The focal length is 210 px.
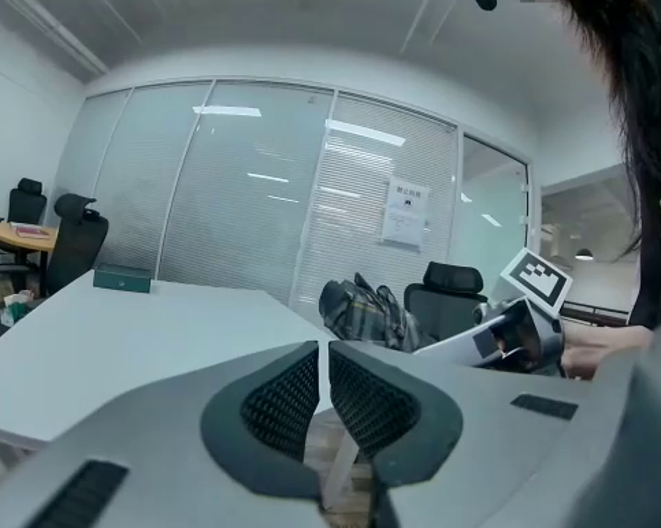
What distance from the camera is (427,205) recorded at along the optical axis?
143.0cm

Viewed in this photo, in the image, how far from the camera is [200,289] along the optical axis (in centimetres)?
98.4

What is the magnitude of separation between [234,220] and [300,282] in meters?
0.637

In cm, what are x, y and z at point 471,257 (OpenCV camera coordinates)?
(113.6, -3.0, 149.9)

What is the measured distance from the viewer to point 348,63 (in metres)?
1.314

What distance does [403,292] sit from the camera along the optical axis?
146.0cm

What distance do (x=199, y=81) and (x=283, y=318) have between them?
2112mm

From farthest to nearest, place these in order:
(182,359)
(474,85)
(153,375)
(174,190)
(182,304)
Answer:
(474,85) > (174,190) > (182,304) > (182,359) > (153,375)

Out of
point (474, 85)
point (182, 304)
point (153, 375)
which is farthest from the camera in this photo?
point (474, 85)

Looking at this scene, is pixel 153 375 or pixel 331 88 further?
pixel 331 88

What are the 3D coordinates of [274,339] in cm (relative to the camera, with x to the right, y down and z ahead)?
(-19.2, 26.7, 68.8)

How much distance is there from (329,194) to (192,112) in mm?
1393

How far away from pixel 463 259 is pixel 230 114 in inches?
86.03

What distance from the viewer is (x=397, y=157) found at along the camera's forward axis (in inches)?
55.11

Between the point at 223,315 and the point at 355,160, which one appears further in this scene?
the point at 355,160

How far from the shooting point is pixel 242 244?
1361 mm

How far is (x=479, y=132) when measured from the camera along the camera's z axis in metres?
1.431

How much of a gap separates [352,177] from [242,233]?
0.874 m

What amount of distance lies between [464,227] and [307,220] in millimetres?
1236

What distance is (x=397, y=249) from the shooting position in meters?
1.439

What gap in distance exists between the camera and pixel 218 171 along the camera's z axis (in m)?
1.311

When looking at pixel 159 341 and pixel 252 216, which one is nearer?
pixel 159 341

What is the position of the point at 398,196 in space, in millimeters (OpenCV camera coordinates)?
(500, -484, 1408)
